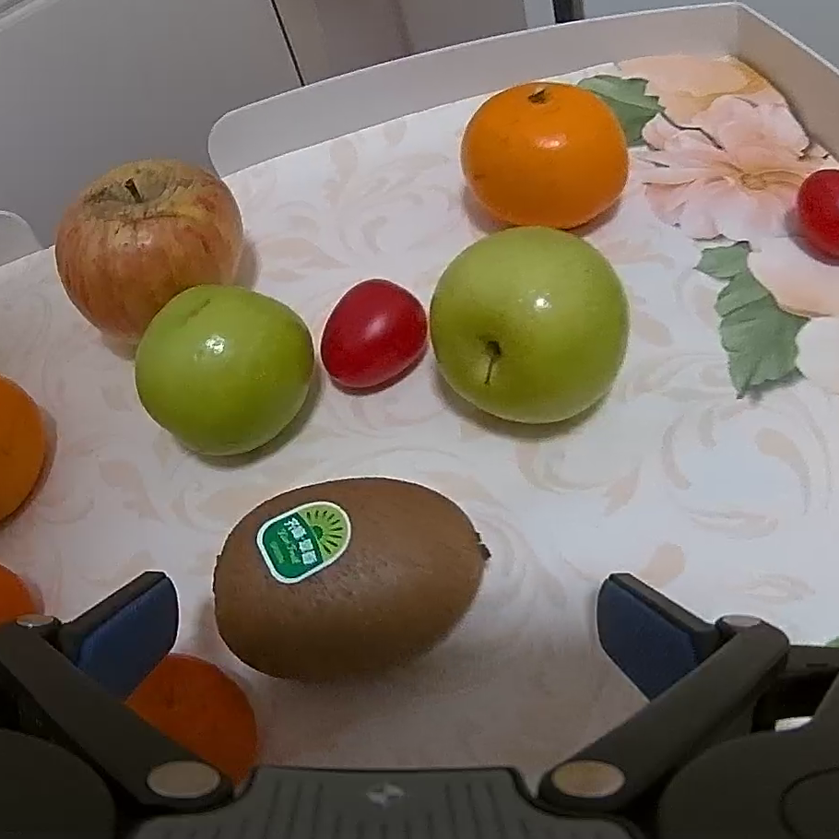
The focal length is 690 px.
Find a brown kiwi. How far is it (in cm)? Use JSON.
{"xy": [351, 577], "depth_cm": 14.6}
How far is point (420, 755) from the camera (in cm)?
15.0
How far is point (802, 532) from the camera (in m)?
0.156
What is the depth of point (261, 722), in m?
0.163
